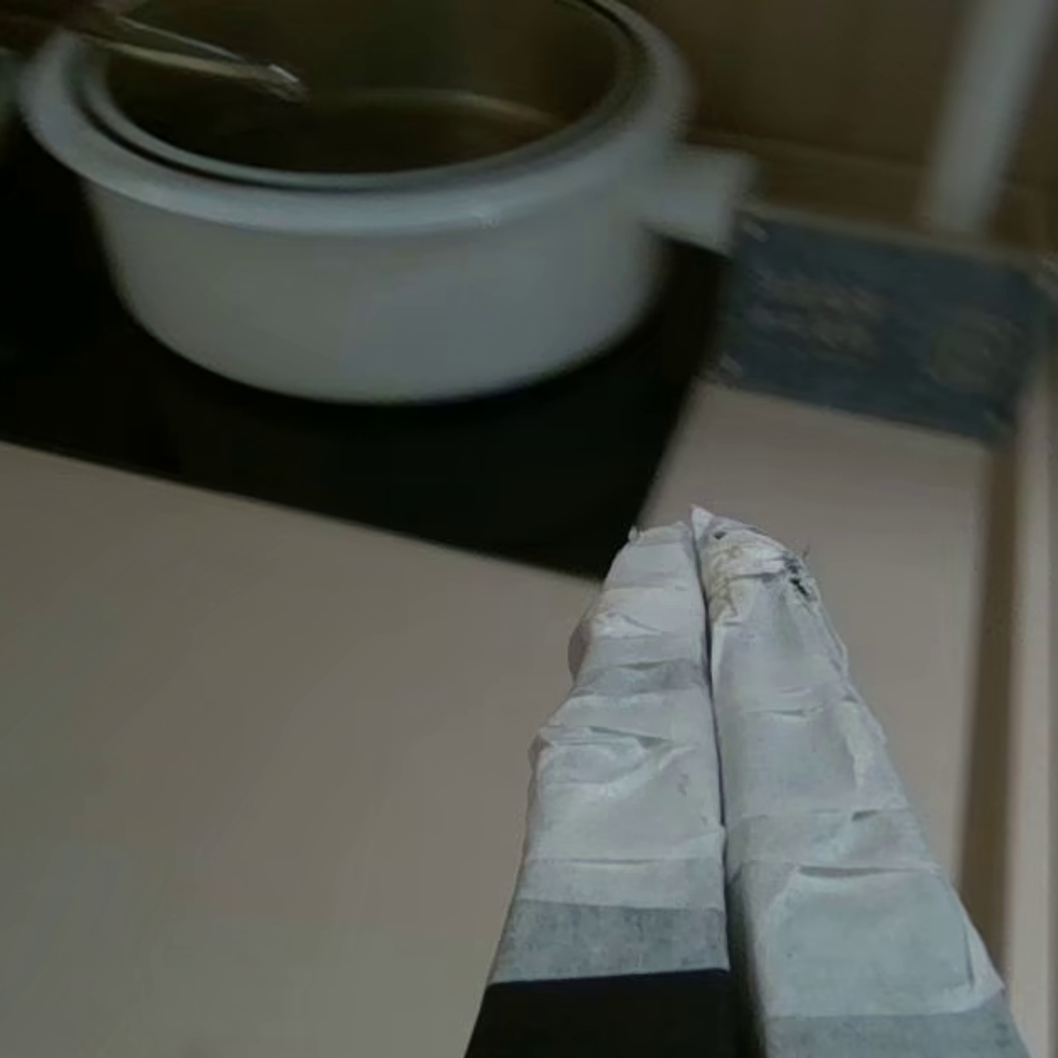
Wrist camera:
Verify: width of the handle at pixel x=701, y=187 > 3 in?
No

